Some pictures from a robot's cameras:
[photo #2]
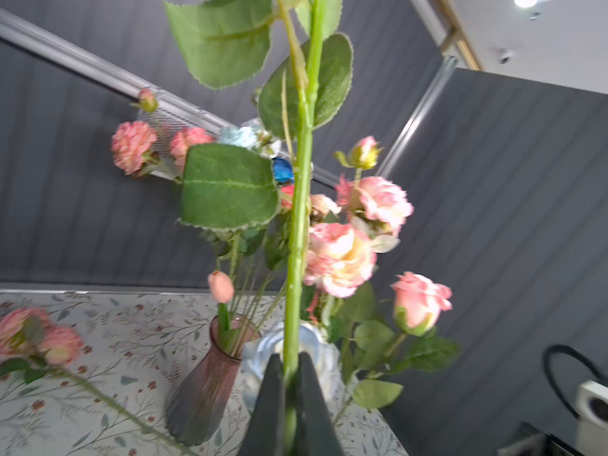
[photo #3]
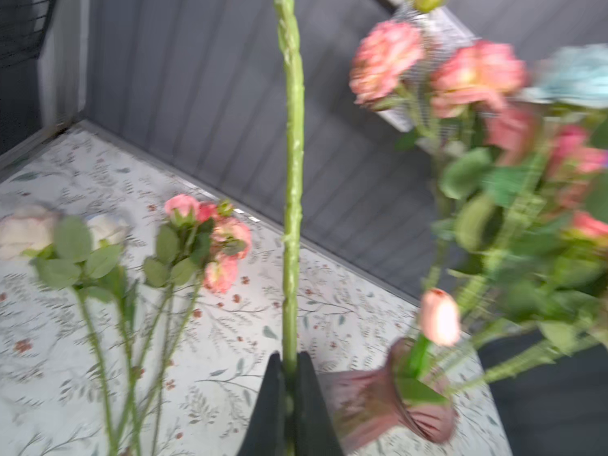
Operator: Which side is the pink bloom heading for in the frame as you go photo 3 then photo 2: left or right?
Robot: left
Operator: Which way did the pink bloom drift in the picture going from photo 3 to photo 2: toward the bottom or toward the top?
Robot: toward the bottom
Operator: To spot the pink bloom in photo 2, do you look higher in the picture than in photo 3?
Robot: no
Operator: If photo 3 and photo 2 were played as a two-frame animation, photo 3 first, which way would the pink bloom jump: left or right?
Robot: left
